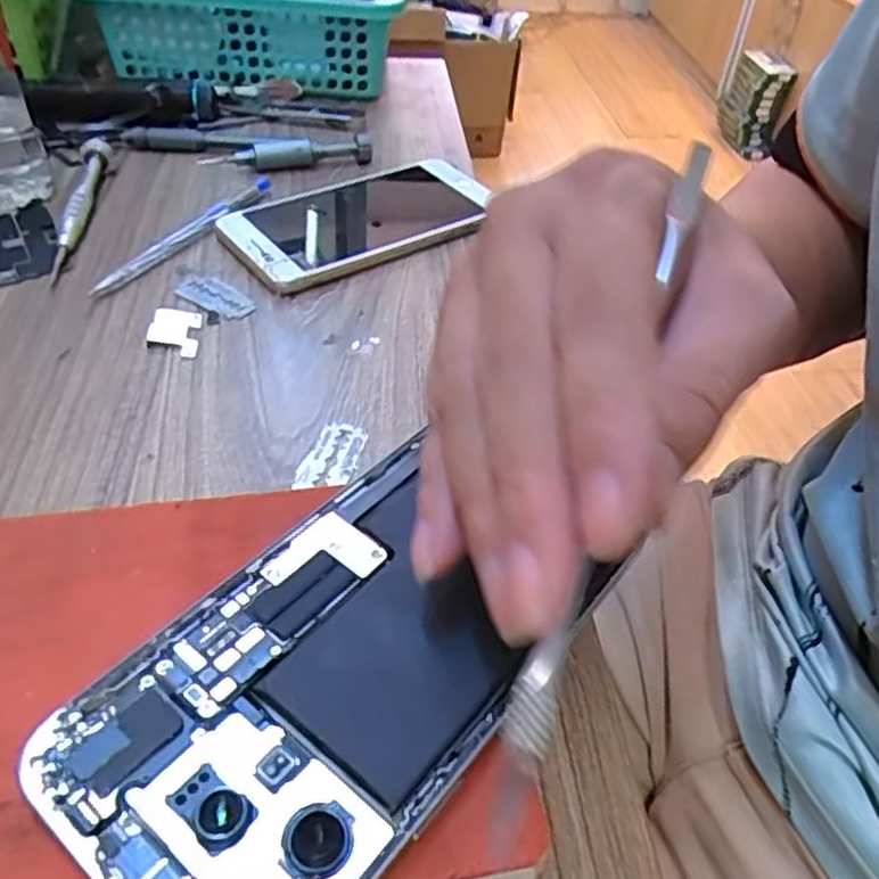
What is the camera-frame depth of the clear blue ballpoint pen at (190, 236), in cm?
40.9
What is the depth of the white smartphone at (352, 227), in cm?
43.0
